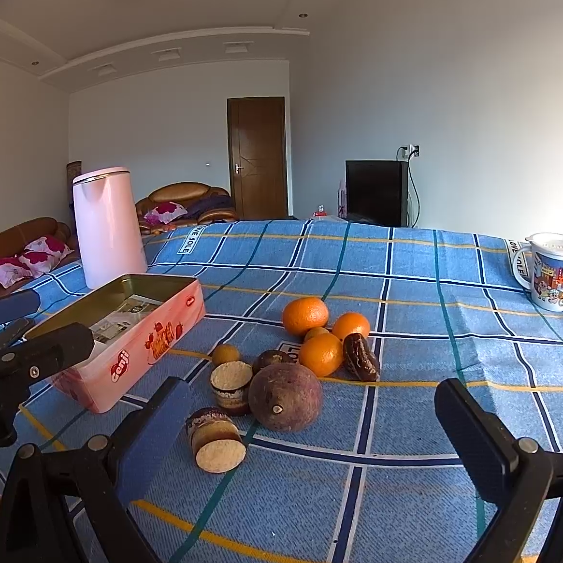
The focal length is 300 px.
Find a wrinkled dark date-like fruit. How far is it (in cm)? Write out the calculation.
Position in the image: (360, 359)
Edge pixels: (346, 336), (372, 381)
Span in the image = √((372 − 346)² + (381 − 336)²) = 52 px
True span ≈ 4.3 cm
Distance from the camera = focal length × true span / span in the image = 300 × 4.3 / 52 = 24.8 cm
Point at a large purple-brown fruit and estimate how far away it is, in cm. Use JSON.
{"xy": [284, 394], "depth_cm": 17.6}
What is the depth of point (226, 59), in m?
3.262
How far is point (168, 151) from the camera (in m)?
3.619
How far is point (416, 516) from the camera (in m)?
0.126
